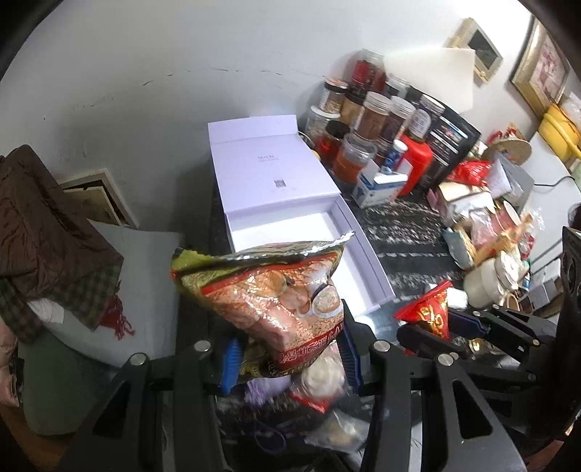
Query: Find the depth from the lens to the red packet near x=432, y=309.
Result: Approximately 5.0 inches
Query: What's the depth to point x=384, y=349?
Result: Approximately 2.9 inches
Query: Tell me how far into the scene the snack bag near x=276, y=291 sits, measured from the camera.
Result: Approximately 3.1 inches
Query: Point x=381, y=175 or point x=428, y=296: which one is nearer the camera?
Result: Point x=428, y=296
